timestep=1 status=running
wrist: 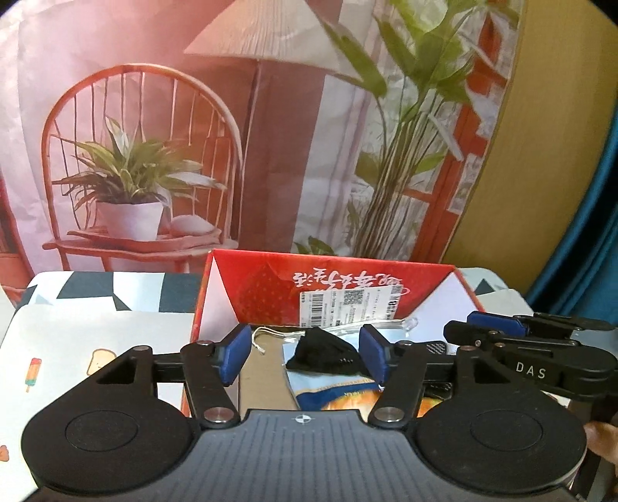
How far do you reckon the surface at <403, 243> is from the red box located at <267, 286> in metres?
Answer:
0.426 m.
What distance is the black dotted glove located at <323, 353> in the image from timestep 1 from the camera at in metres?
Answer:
0.313 m.
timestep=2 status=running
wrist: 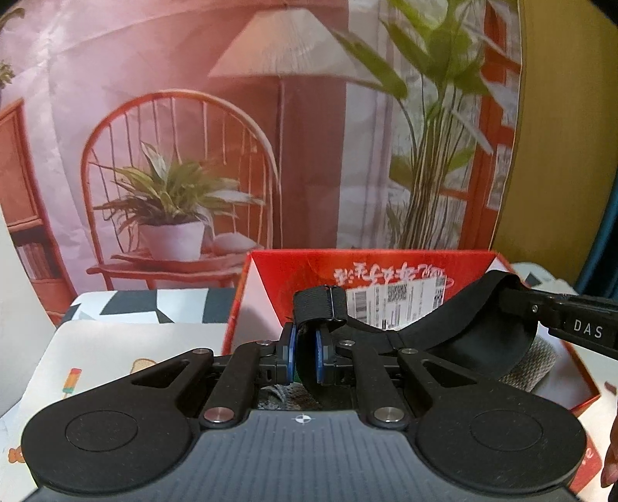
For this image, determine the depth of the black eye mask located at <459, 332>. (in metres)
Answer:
0.170 m.
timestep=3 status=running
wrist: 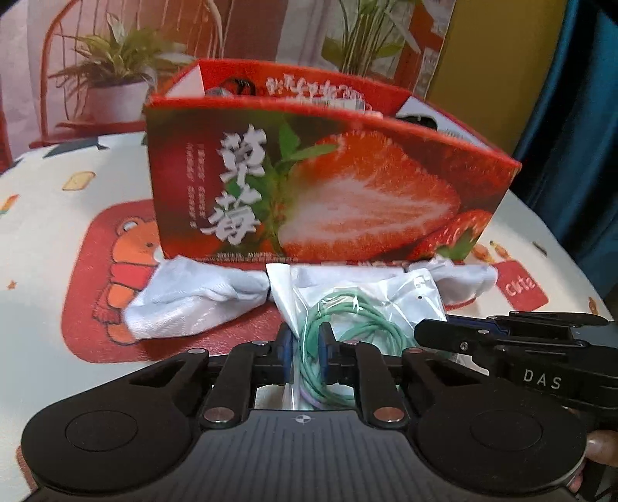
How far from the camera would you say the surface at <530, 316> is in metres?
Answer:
0.169 m.
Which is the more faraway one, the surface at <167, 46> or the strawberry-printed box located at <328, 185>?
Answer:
The surface at <167, 46>.
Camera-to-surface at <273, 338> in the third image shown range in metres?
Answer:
0.188 m.
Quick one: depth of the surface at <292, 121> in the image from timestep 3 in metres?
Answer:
0.153 m.
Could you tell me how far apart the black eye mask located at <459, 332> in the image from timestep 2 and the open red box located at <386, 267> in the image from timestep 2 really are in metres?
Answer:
0.152 m.
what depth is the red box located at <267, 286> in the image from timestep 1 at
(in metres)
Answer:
0.320 m.
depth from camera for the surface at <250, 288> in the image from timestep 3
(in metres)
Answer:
0.187 m.
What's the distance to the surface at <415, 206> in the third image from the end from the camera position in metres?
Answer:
0.586 m.
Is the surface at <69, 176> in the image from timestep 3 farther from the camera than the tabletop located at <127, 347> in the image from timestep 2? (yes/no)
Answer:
No.
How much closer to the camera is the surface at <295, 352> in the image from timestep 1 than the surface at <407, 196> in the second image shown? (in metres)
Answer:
0.214 m.
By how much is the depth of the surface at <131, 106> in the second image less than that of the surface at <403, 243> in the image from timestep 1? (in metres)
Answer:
0.258 m.
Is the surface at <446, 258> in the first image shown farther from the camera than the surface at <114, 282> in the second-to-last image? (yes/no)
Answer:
Yes.
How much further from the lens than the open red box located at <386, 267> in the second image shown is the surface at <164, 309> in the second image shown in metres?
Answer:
0.100 m.
